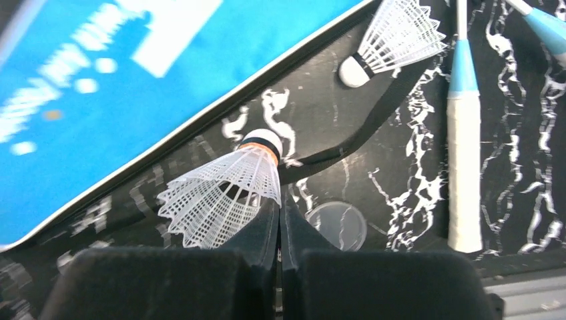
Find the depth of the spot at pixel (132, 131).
~0.247 m.
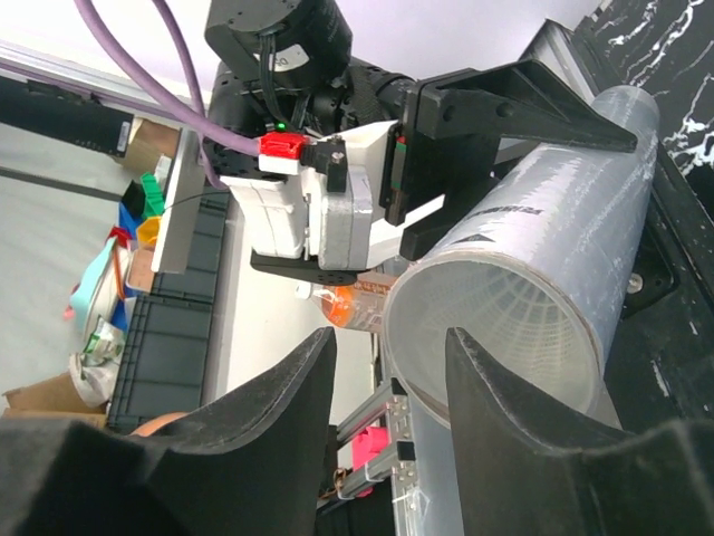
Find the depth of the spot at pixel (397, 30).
~0.629 m.
